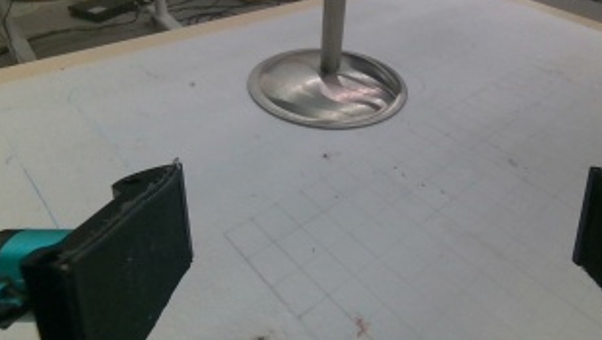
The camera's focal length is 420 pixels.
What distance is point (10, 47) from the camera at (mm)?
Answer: 1710 mm
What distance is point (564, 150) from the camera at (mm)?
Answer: 332 mm
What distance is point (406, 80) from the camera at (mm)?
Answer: 415 mm
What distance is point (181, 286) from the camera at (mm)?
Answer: 231 mm
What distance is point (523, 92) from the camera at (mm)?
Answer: 404 mm
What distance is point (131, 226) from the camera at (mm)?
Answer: 72 mm
